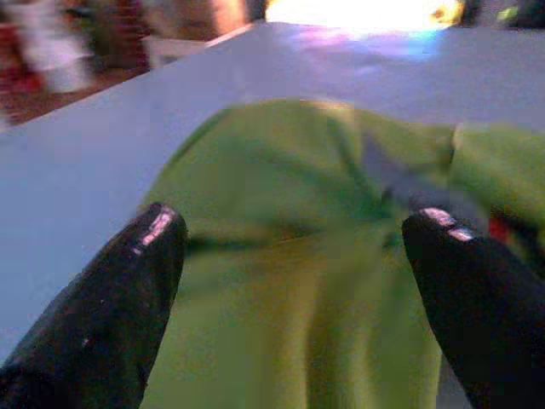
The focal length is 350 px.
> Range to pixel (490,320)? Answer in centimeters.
About 6.5 centimeters from the camera.
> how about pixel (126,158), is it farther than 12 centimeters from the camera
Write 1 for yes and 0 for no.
1
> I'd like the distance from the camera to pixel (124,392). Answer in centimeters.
Close to 6.6 centimeters.
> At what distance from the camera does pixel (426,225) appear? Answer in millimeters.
Close to 89 millimeters.
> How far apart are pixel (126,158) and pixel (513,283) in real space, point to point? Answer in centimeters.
That's roughly 27.9 centimeters.
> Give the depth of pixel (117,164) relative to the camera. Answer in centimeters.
It's about 27.5 centimeters away.
